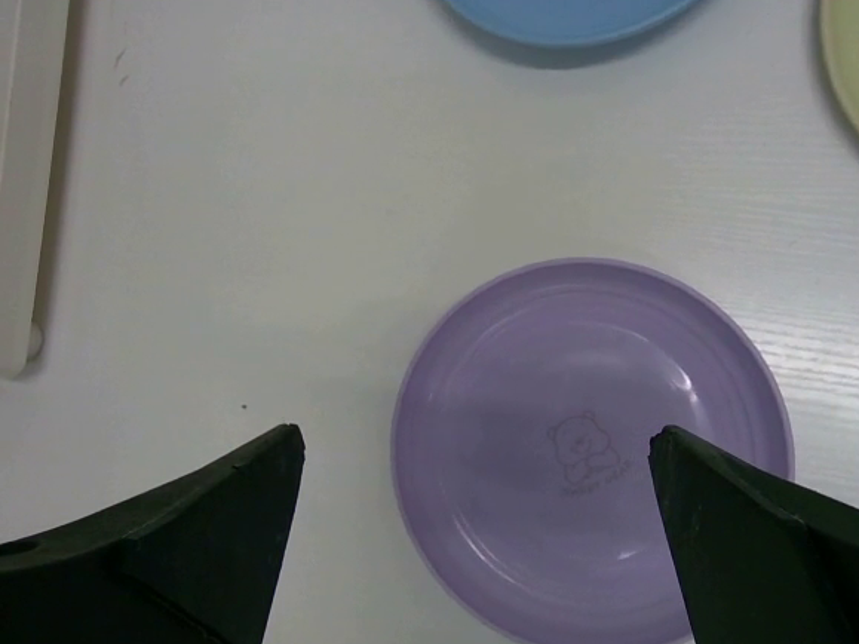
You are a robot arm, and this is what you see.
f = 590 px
Q: you're the gripper. is the faintly line-marked lavender plate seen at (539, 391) less than 40 cm from your fingertips? (yes/no)
A: Yes.
